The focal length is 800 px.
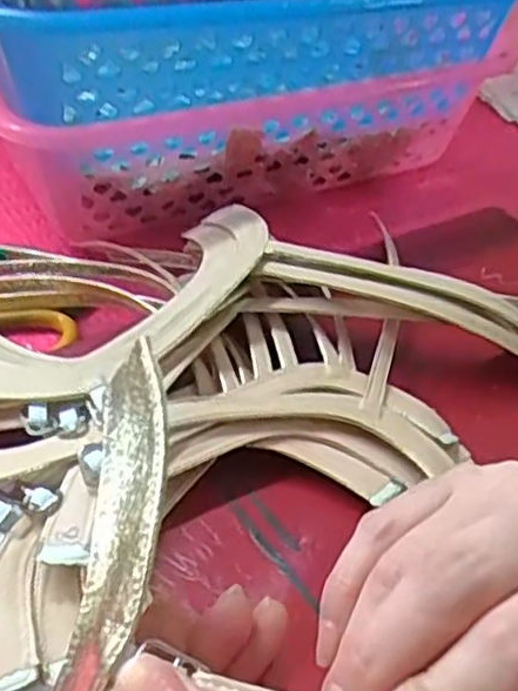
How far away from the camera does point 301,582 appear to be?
338mm

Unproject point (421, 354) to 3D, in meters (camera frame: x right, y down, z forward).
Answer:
(0.089, 0.006, 0.442)

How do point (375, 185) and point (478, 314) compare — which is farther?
point (375, 185)

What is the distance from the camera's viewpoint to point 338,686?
161 millimetres

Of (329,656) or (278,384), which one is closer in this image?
(329,656)

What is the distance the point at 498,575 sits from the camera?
5.99 inches

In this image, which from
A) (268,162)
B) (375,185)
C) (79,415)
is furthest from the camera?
(375,185)

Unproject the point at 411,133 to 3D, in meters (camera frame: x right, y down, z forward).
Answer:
(0.105, -0.143, 0.579)

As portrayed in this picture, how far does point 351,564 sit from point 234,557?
0.170 m

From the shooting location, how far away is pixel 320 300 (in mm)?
421

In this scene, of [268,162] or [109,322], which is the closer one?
[109,322]

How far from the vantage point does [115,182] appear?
19.39 inches

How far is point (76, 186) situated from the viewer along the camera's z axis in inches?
18.93

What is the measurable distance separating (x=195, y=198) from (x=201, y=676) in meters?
0.401

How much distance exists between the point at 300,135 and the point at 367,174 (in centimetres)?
8.6

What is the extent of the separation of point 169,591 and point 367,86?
0.330 metres

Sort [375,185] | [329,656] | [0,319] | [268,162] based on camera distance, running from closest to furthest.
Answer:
1. [329,656]
2. [0,319]
3. [268,162]
4. [375,185]

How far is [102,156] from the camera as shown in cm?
47.6

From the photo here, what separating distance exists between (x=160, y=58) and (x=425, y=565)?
0.348 meters

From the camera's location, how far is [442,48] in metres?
0.521

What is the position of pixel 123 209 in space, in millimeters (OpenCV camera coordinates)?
(-82, -81, 509)

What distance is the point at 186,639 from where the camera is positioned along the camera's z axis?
177 mm

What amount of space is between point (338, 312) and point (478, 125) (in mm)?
327
